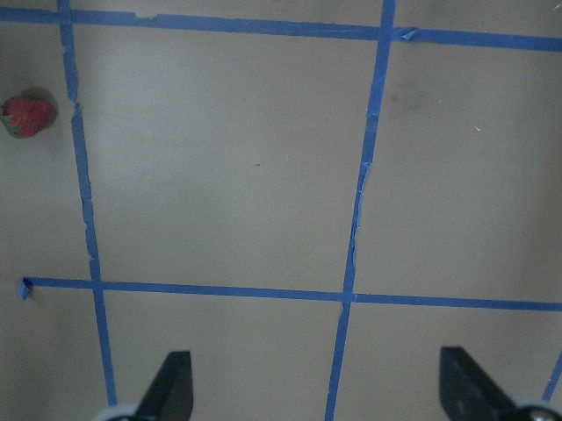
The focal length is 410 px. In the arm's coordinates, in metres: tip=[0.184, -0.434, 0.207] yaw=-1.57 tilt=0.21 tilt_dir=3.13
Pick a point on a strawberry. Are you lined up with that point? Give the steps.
Strawberry: at (26, 116)
Going straight down, the gripper lands at: (297, 201)
Error right in the image ≈ -0.209 m
Error up in the image ≈ 0.082 m
Image right, in the arm's axes = (cos(yaw), sin(yaw)) = (cos(-1.57), sin(-1.57)) = (0.001, -1.000)
Image up, in the arm's axes = (-sin(yaw), cos(yaw)) = (1.000, 0.001)
Move = error right × image right + error up × image up = -0.209 × (0.001, -1.000) + 0.082 × (1.000, 0.001) = (0.082, 0.209) m
Goal = tip + move = (0.184, -0.434) + (0.082, 0.209) = (0.266, -0.225) m
Length of the move = √(0.082² + 0.209²) = 0.225 m
Lined up (within 0.02 m)? 0.225 ≥ 0.02, so no
